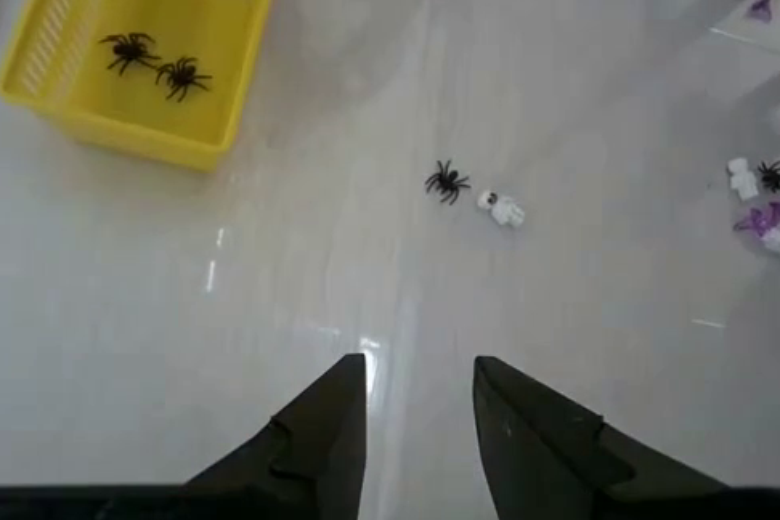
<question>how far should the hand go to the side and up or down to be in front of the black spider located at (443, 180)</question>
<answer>4 centimeters to the right / 0 centimeters up</answer>
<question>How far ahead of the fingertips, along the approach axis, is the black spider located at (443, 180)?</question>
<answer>27 centimeters</answer>
